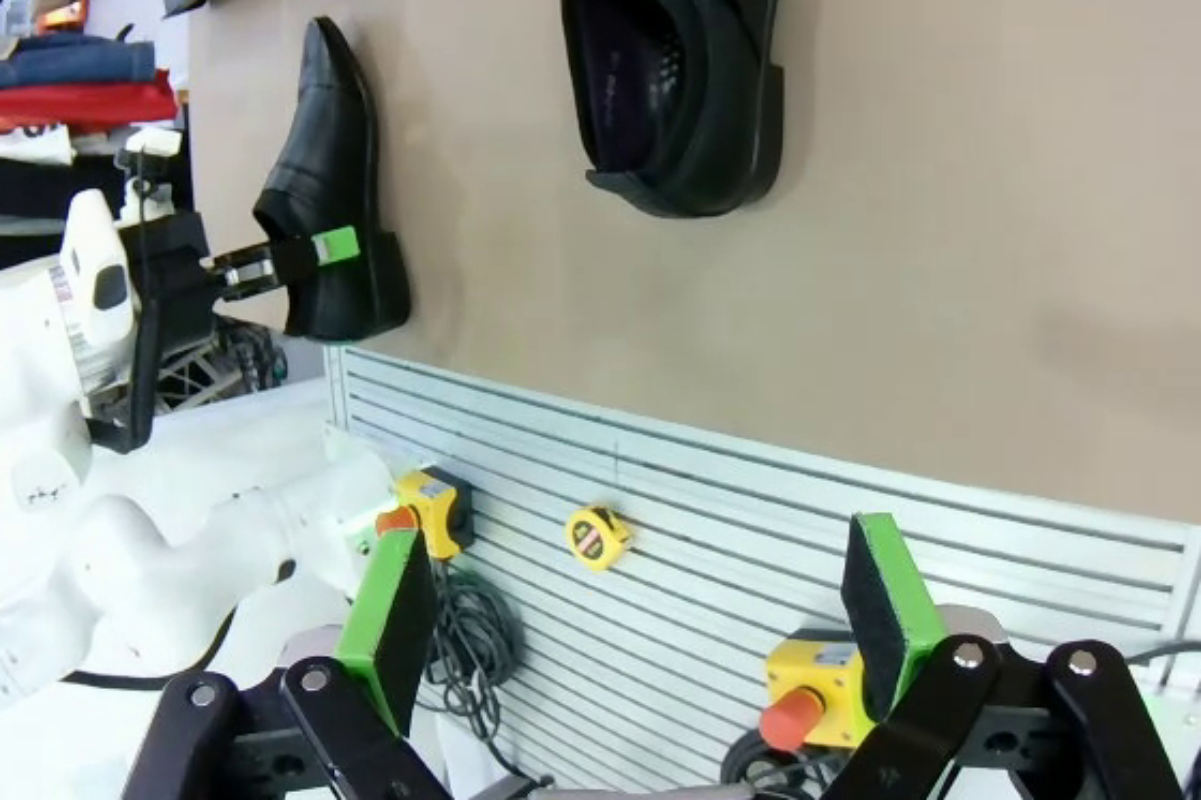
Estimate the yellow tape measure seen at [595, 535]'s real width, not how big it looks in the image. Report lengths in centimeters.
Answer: The yellow tape measure seen at [595, 535]: about 5.7 centimeters.
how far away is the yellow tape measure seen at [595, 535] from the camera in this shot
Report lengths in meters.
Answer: Somewhere near 0.702 meters.
